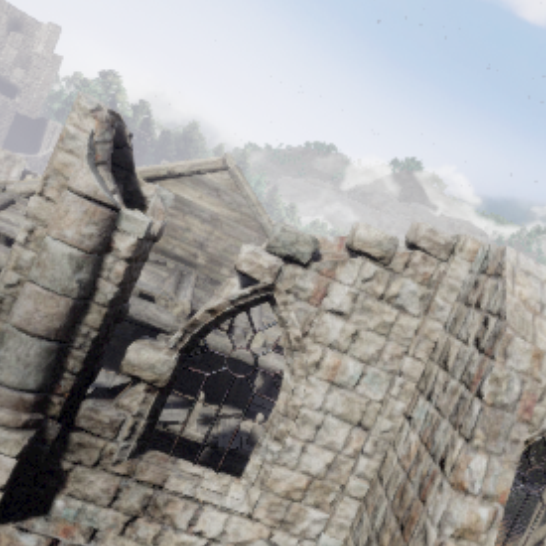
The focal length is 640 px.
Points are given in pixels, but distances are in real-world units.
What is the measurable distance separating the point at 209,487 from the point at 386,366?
10.4 feet

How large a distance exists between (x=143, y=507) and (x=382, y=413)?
3.67 metres

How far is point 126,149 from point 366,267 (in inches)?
150

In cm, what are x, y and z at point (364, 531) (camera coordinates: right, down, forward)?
(129, 367, 860)

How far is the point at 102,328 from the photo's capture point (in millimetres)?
9224

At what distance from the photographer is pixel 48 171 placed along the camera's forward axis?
29.4ft

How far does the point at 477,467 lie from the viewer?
21.4 feet

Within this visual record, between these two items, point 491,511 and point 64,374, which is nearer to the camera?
point 491,511

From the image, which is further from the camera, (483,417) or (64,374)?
(64,374)

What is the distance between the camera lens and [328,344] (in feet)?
30.8

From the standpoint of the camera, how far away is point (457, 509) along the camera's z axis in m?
6.37

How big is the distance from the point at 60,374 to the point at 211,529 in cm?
307

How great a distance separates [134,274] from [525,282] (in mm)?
5488

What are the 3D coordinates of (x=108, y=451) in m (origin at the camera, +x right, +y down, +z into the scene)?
(-2.21, 2.56, 9.41)

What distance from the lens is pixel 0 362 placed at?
875 cm

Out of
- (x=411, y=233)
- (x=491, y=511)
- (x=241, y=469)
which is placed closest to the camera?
(x=491, y=511)

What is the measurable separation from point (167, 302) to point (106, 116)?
6872mm

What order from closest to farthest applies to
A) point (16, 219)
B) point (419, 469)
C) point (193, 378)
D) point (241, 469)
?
point (419, 469)
point (241, 469)
point (16, 219)
point (193, 378)

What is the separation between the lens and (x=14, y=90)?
3502 inches

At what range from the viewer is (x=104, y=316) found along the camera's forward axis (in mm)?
9092

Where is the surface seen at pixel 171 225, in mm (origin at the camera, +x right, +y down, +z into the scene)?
(-2439, -1113, 17755)

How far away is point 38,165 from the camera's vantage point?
3150 inches

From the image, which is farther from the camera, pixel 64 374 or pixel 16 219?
pixel 16 219
